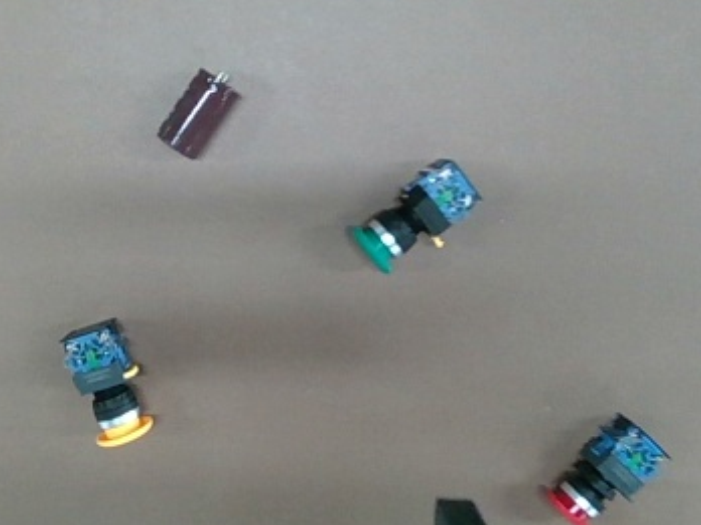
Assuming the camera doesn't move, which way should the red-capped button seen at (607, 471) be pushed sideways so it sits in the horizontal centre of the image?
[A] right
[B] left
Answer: [B]
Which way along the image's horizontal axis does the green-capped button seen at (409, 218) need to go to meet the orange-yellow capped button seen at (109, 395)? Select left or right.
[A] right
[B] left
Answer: [B]
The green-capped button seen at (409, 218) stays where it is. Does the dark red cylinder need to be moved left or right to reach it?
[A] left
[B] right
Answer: [B]
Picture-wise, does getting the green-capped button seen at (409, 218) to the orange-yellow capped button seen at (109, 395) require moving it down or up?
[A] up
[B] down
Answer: [B]
